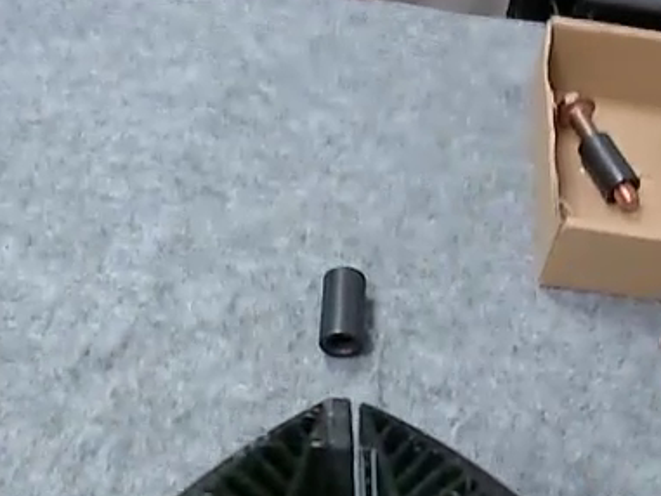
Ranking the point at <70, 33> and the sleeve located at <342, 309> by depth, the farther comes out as the point at <70, 33>.
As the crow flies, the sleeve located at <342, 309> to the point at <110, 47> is 24.7 cm.
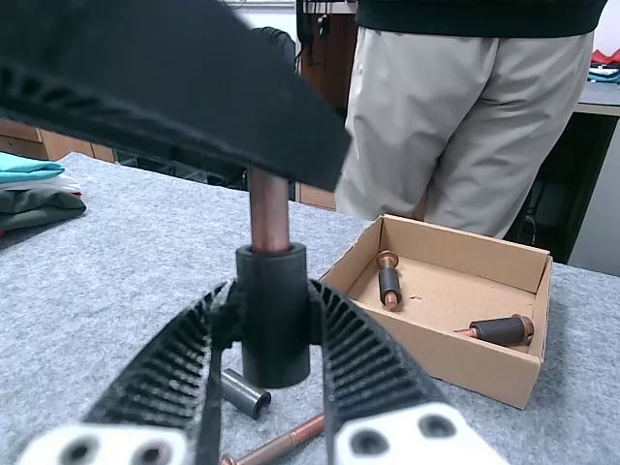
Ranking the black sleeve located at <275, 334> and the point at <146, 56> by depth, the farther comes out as the black sleeve located at <275, 334>.
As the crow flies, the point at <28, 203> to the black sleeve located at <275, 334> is 45.0 cm.
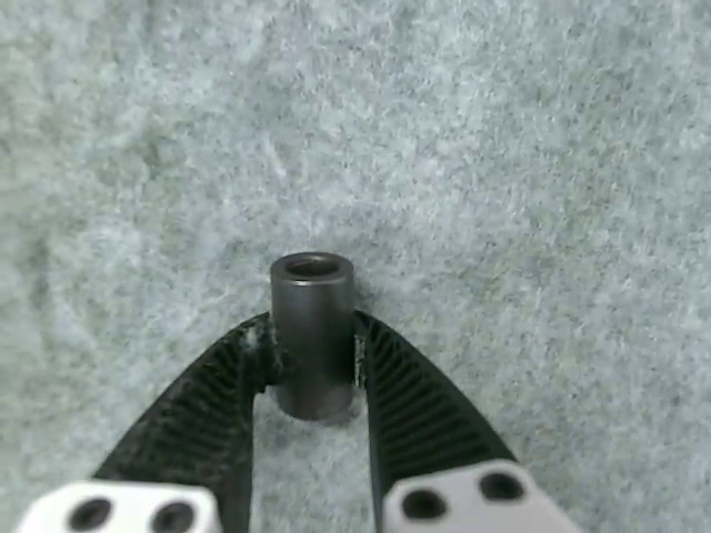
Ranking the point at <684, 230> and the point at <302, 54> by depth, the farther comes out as the point at <684, 230>.
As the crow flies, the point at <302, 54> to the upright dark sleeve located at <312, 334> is 6.5 cm.
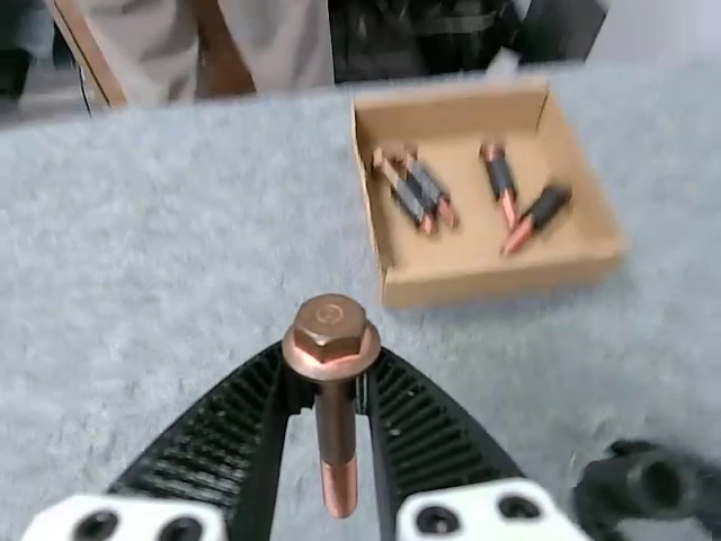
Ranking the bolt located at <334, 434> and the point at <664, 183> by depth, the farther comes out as the point at <664, 183>.
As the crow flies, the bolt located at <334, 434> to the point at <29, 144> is 47.0 cm.
